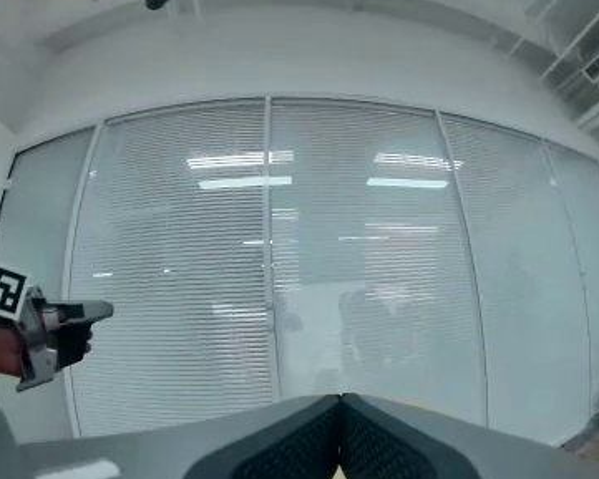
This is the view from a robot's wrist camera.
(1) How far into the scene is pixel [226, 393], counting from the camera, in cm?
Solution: 98.4 cm.
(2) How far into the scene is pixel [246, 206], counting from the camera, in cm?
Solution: 125.2 cm.
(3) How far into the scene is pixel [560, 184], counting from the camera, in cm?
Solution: 134.3 cm.
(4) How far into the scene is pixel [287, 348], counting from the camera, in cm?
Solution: 105.4 cm.
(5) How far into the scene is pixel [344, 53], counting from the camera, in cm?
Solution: 158.2 cm.
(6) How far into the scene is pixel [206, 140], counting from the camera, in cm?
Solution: 137.4 cm.
